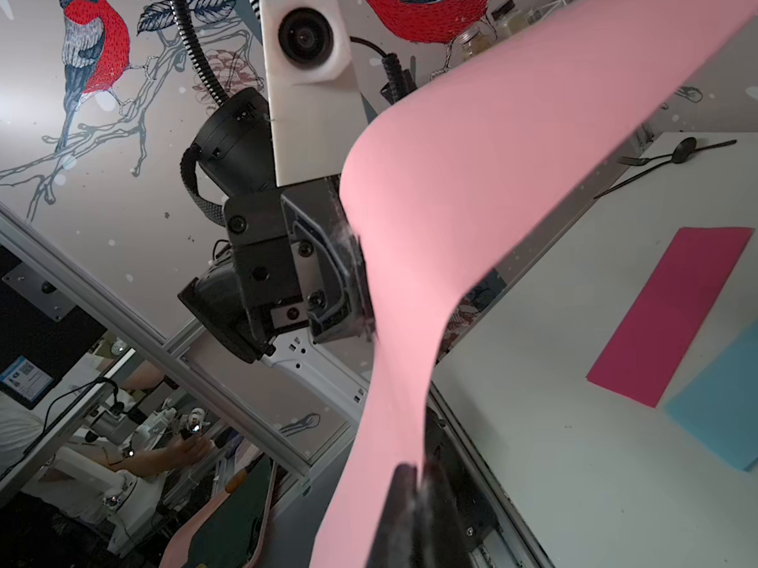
the paper at x=635, y=367_width (centimeters):
9.5
camera-to-paper at x=635, y=367 distance (centimeters):
59.5
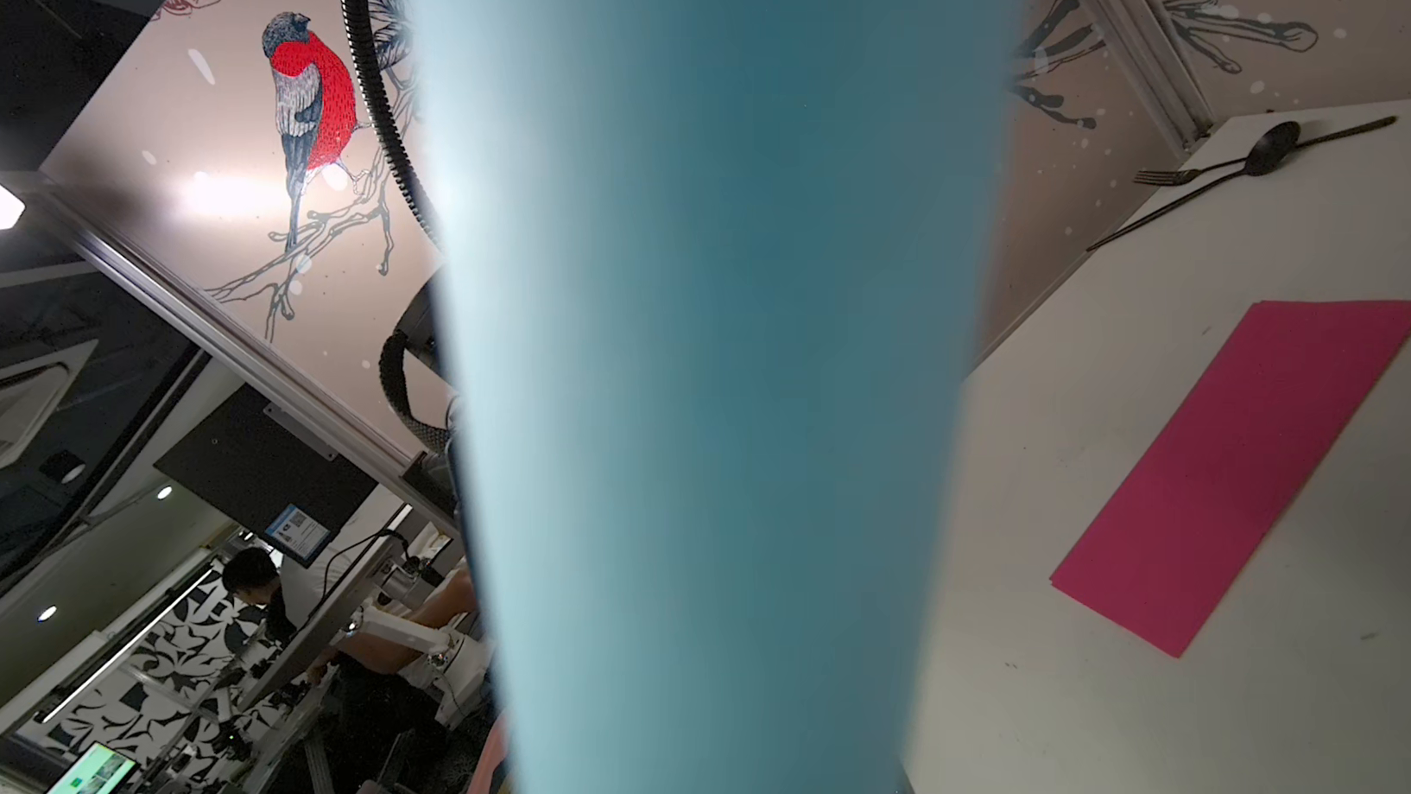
camera-to-magenta sheet distance (centimeters):
43.3
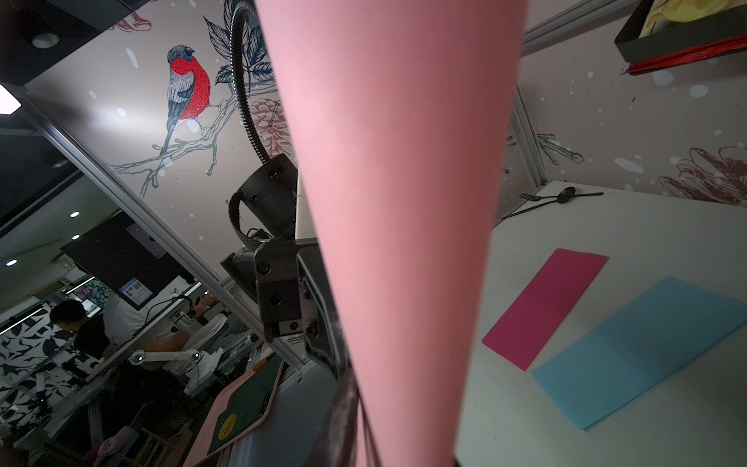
camera-to-magenta sheet at x=517, y=337 distance (centimeters):
54.4
